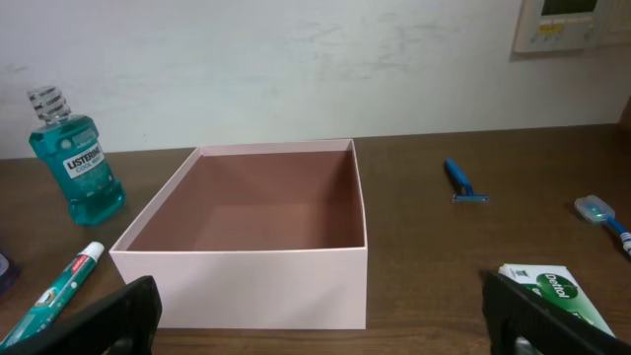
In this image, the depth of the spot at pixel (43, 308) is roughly 294 mm.
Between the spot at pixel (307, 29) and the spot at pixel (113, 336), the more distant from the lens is the spot at pixel (307, 29).
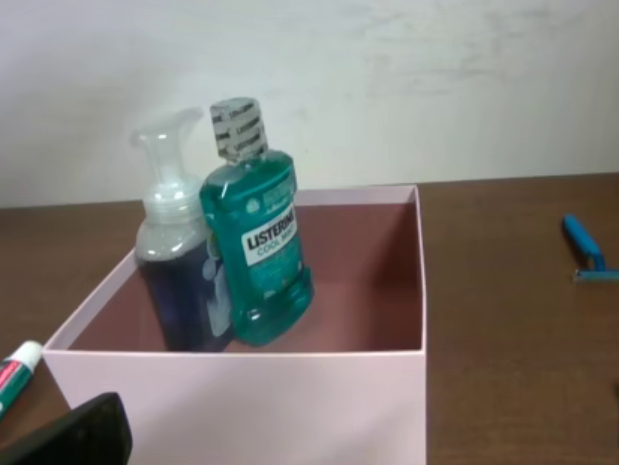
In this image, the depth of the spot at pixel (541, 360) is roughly 320 mm.
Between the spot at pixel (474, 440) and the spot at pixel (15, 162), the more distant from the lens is the spot at pixel (15, 162).
